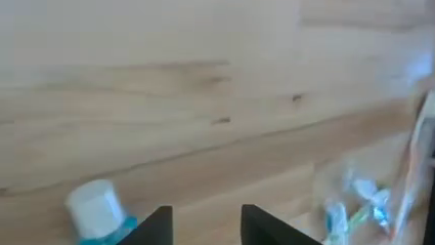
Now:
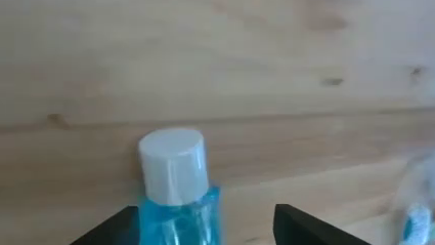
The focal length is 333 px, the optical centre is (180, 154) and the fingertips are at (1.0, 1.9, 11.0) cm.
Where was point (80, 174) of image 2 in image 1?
[27, 227]
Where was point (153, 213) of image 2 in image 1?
out of view
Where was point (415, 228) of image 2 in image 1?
[335, 221]
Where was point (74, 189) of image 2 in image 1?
[24, 238]
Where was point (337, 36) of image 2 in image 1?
[216, 90]
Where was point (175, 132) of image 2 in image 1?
[93, 183]
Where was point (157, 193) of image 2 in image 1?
[84, 230]
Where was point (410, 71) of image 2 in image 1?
[291, 99]
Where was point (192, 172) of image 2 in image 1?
[107, 211]
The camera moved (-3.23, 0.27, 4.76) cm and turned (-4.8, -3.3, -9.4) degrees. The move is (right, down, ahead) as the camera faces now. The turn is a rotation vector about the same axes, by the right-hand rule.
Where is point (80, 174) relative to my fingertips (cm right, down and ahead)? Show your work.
In image 1: (27, 227)
Lens distortion: small
Without the rotation = (27, 227) rotated by (4.8, 3.3, 9.4) degrees = (44, 174)
Shift in x = 44 − 80 = -36 px
Pixels from centre = 44 − 180 = -136 px
Depth = (focal length × move right − pixels from centre × move ahead) / shift = (333 × (-3.23) − (-136) × 4.76) / (-36) = (-1075.59 − (-647.36)) / (-36) = -428.23 / (-36) = 11.9 cm
Right of the camera = (x − centre x) × depth / focal length = (80 − 180) × 11.9 / 333 = -3.6 cm
Down from the camera = (y − centre y) × depth / focal length = (174 − 154) × 11.9 / 333 = 0.7 cm
From the fingertips = (right, down, depth) − fingertips = (-3.6, 0.7, 11.9) − (1.0, 1.9, 11.0) = (-4.6, -1.2, 0.9) cm
Would the fingertips close on that exact spot? maybe
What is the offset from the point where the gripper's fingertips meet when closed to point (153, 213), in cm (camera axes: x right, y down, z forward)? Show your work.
In image 1: out of view, so can't triangulate
Depth by eye ≈ 12.2 cm
Right of the camera = (x − centre x) × depth / focal length = (153 − 180) × 12.2 / 333 = -1.0 cm
Down from the camera = (y − centre y) × depth / focal length = (213 − 154) × 12.2 / 333 = 2.2 cm
From the fingertips = (right, down, depth) − fingertips = (-1.0, 2.2, 12.2) − (1.0, 1.9, 11.0) = (-2.0, 0.3, 1.2) cm
Would the fingertips close on that exact spot? maybe
